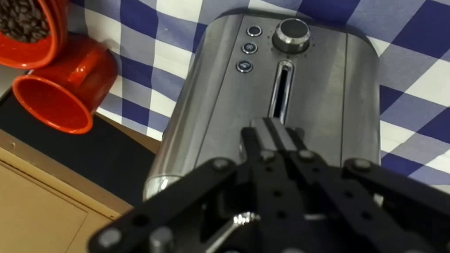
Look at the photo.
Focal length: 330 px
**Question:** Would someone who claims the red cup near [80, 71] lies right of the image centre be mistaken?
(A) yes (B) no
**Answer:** A

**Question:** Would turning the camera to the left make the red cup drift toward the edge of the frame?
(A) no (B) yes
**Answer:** A

